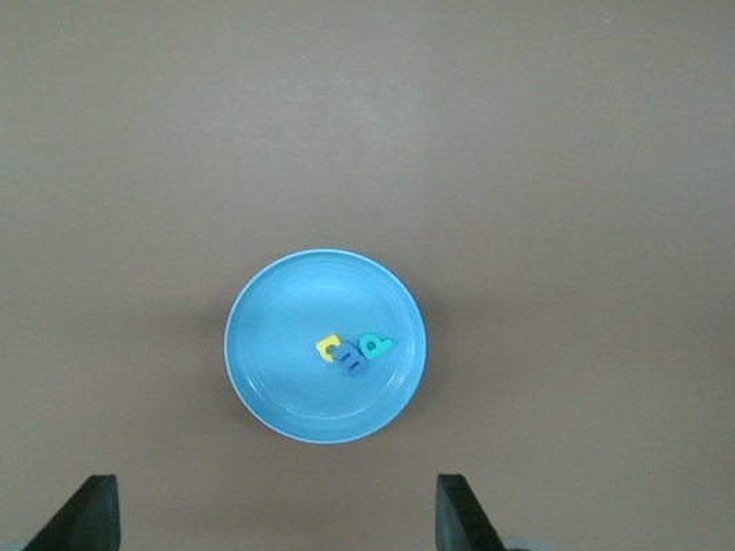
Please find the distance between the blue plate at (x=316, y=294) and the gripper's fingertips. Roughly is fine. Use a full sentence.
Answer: The blue plate at (x=316, y=294) sits 0.38 meters from the gripper's fingertips.
